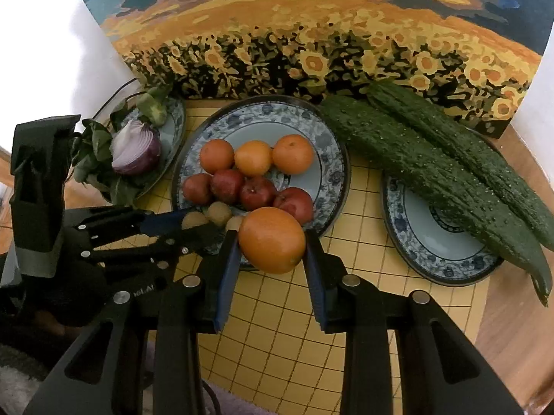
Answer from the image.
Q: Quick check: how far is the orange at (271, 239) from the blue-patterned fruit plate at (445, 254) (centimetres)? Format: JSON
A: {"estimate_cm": 15.3}
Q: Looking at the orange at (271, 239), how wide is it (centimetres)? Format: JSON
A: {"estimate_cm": 3.2}
